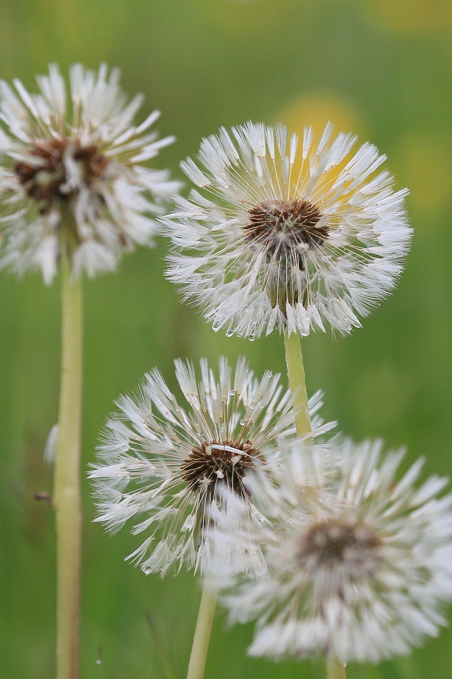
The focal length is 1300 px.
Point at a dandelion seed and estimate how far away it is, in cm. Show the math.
Location: (287, 232)
Opposite edges: (167, 234), (408, 228)
Size in the image = √((408 − 167)² + (234 − 228)²) = 241 px
Real size ≈ 4.4 cm
Distance from the camera = focal length × real size / size in the image = 1300 × 4.4 / 241 = 23.7 cm
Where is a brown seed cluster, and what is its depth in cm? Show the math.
Location: (55, 169)
Opposite edges: (21, 184), (98, 151)
Size in the image = √((98 − 21)² + (184 − 151)²) = 84 px
Real size ≈ 1.3 cm
Distance from the camera = focal length × real size / size in the image = 1300 × 1.3 / 84 = 20.1 cm
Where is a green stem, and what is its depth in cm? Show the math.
Location: (297, 383)
Opposite edges: (291, 333), (304, 435)
Size in the image = √((304 − 291)² + (435 − 333)²) = 103 px
Real size ≈ 1.7 cm
Distance from the camera = focal length × real size / size in the image = 1300 × 1.7 / 103 = 21.5 cm
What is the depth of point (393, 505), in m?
0.19
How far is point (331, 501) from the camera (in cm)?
19.4
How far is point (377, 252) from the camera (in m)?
0.24
